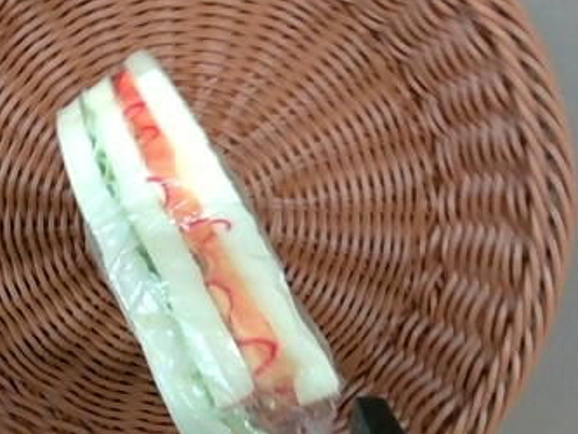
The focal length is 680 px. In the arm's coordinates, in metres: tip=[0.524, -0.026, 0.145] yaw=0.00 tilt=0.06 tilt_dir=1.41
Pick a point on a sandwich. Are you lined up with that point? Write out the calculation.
Sandwich: at (188, 271)
Going straight down, the gripper lands at: (163, 366)
Offset right in the picture ≈ 0.008 m
Offset up in the picture ≈ 0.024 m
Picture right, in the arm's axes = (cos(yaw), sin(yaw)) = (cos(0.00), sin(0.00)) = (1.000, 0.000)
Picture up, in the arm's axes = (-sin(yaw), cos(yaw)) = (0.000, 1.000)
Move = offset right × picture right + offset up × picture up = 0.008 × (1.000, 0.000) + 0.024 × (0.000, 1.000) = (0.008, 0.024) m
Target = tip + move = (0.524, -0.026) + (0.008, 0.024) = (0.532, -0.002) m
Length of the move = √(0.008² + 0.024²) = 0.025 m
Lined up (within 0.02 m)? 0.025 ≥ 0.02, so no
